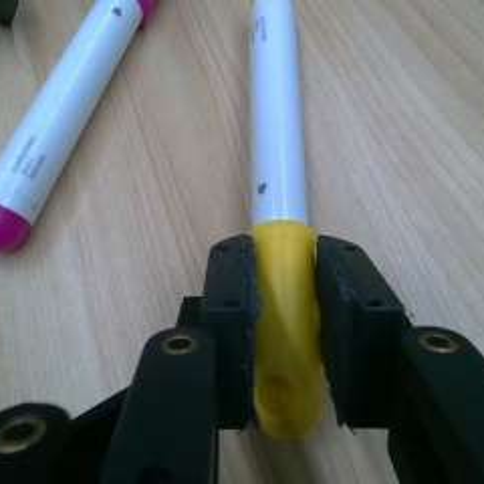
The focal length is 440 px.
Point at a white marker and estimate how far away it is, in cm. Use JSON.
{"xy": [11, 196], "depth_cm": 10.8}
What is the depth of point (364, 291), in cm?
7.1
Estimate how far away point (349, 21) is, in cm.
15.3
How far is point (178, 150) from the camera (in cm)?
13.1
